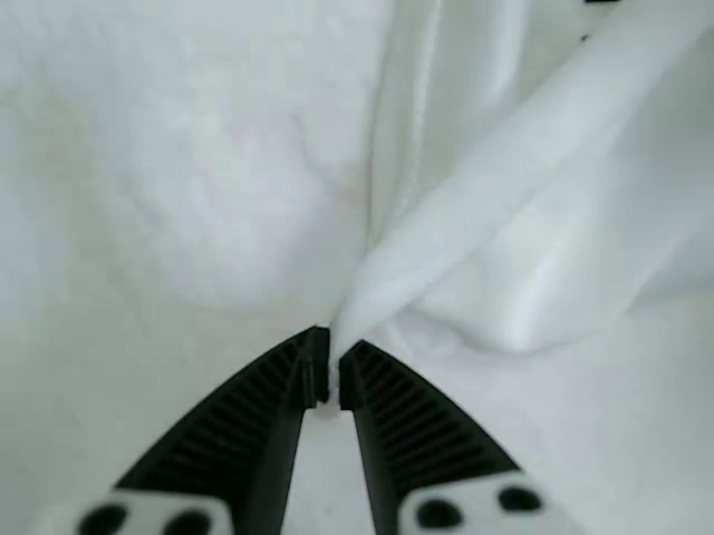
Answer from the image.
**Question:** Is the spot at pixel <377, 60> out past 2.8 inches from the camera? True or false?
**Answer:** True.

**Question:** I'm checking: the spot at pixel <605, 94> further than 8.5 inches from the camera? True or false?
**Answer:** False.

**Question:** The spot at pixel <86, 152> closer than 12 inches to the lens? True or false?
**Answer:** True.

